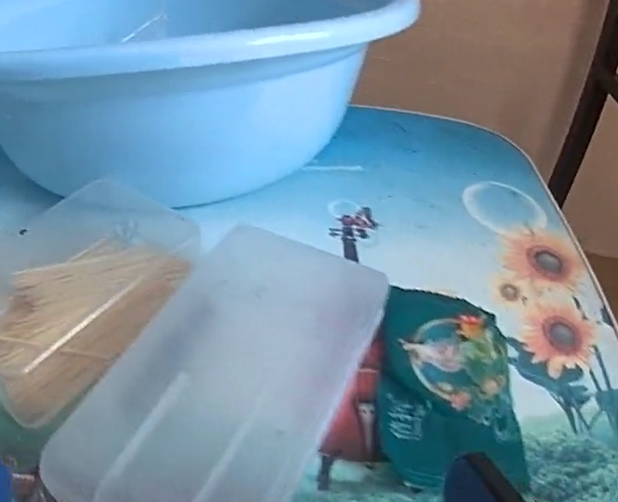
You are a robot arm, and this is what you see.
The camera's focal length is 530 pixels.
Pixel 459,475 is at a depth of 100 millimetres.
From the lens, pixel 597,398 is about 179 millimetres away.
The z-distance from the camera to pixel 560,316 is 211 millimetres.
